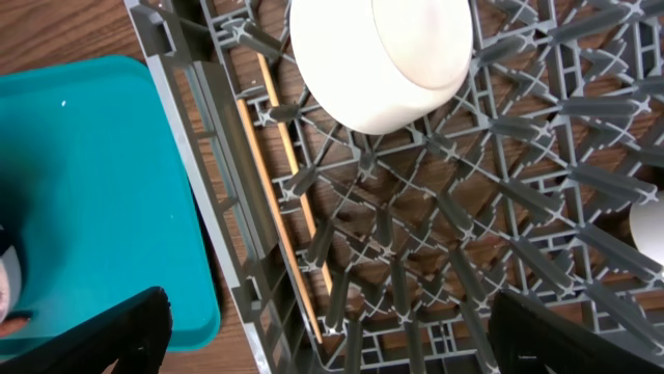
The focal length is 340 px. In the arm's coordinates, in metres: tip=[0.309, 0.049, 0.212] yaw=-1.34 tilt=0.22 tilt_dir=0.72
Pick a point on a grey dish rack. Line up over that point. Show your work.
Grey dish rack: at (190, 35)
Going straight down, the gripper lands at: (355, 170)
Offset right in the image ≈ -0.126 m
Offset up in the image ≈ 0.107 m
Image right, in the arm's axes = (cos(yaw), sin(yaw)) = (cos(-1.34), sin(-1.34)) = (0.229, -0.973)
Image up, in the arm's axes = (-sin(yaw), cos(yaw)) = (0.973, 0.229)
Move = offset right × image right + offset up × image up = -0.126 × (0.229, -0.973) + 0.107 × (0.973, 0.229) = (0.075, 0.147) m
Goal = tip + move = (0.309, 0.049) + (0.075, 0.147) = (0.384, 0.196) m
Distance to move = √(0.075² + 0.147²) = 0.165 m
Lined up to begin with (within 0.02 m)? 0.165 ≥ 0.02, so no
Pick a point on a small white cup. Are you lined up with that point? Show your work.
Small white cup: at (384, 50)
Going straight down, the gripper lands at: (355, 170)
Offset right in the image ≈ 0.017 m
Offset up in the image ≈ 0.083 m
Image right, in the arm's axes = (cos(yaw), sin(yaw)) = (cos(-1.34), sin(-1.34)) = (0.229, -0.973)
Image up, in the arm's axes = (-sin(yaw), cos(yaw)) = (0.973, 0.229)
Move = offset right × image right + offset up × image up = 0.017 × (0.229, -0.973) + 0.083 × (0.973, 0.229) = (0.085, 0.002) m
Goal = tip + move = (0.309, 0.049) + (0.085, 0.002) = (0.394, 0.051) m
Distance to move = √(0.085² + 0.002²) = 0.085 m
Lined up (within 0.02 m)? 0.085 ≥ 0.02, so no
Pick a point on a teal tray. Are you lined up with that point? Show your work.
Teal tray: at (98, 208)
Going straight down, the gripper lands at: (355, 170)
Offset right in the image ≈ -0.271 m
Offset up in the image ≈ -0.050 m
Image right, in the arm's axes = (cos(yaw), sin(yaw)) = (cos(-1.34), sin(-1.34)) = (0.229, -0.973)
Image up, in the arm's axes = (-sin(yaw), cos(yaw)) = (0.973, 0.229)
Move = offset right × image right + offset up × image up = -0.271 × (0.229, -0.973) + (-0.050) × (0.973, 0.229) = (-0.111, 0.252) m
Goal = tip + move = (0.309, 0.049) + (-0.111, 0.252) = (0.198, 0.301) m
Distance to move = √((-0.111)² + 0.252²) = 0.275 m
Lined up (within 0.02 m)? 0.275 ≥ 0.02, so no
